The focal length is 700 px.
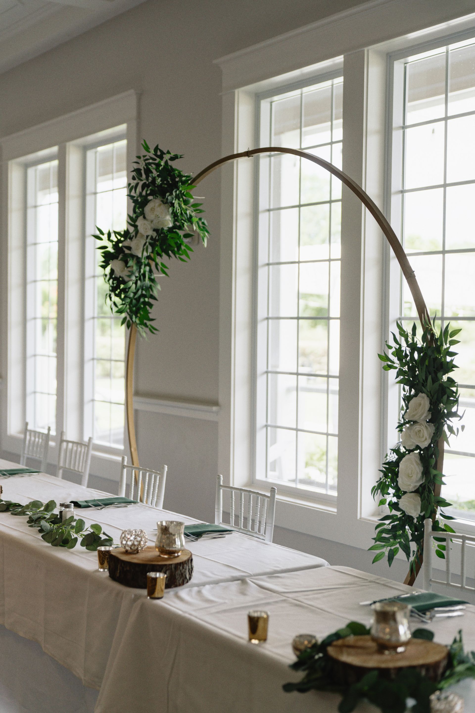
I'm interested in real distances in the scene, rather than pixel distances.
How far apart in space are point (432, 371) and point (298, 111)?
2.24 meters

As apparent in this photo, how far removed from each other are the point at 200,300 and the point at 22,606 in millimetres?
2685

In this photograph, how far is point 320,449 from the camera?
444 centimetres

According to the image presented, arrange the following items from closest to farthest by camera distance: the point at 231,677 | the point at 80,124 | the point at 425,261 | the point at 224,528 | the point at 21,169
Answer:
the point at 231,677 < the point at 224,528 < the point at 425,261 < the point at 80,124 < the point at 21,169

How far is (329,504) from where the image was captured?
4324mm

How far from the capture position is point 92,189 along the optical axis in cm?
642

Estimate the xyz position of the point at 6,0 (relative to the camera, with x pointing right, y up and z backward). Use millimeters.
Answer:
(-1924, 2971, -5852)

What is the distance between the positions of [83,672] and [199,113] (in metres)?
3.82

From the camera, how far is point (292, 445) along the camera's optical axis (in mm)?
4621

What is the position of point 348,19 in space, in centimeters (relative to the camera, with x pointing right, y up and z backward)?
(62, 189, -394)

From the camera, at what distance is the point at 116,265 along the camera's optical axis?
4.27m

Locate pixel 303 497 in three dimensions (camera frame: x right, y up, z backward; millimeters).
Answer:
(420, -901, -4480)

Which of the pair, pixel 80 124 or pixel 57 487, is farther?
pixel 80 124

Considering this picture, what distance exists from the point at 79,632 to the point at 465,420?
7.27 feet

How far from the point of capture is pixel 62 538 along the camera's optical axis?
2822 mm

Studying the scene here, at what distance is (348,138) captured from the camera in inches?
157

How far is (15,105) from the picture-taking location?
23.0 feet

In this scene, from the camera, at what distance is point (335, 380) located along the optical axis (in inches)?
171

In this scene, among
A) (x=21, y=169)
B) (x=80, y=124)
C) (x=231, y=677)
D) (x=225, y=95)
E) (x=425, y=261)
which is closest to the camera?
(x=231, y=677)

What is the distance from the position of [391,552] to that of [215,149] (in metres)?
2.98

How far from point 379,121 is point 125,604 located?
2.97 meters

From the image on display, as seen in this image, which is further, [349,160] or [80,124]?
[80,124]
